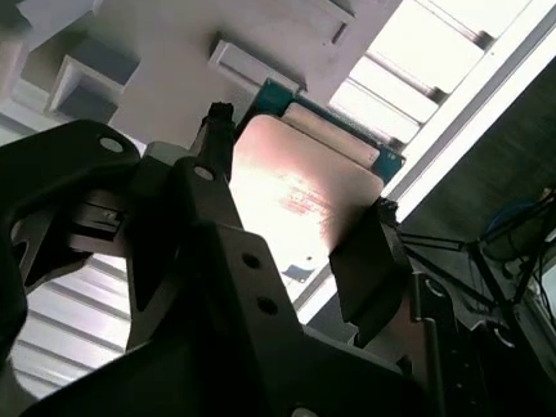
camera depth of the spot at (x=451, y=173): 1.33 m
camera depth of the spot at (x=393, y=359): 0.10 m
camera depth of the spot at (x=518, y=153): 1.30 m
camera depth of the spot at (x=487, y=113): 0.33 m
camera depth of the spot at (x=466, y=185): 1.35 m
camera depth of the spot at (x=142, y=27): 0.29 m
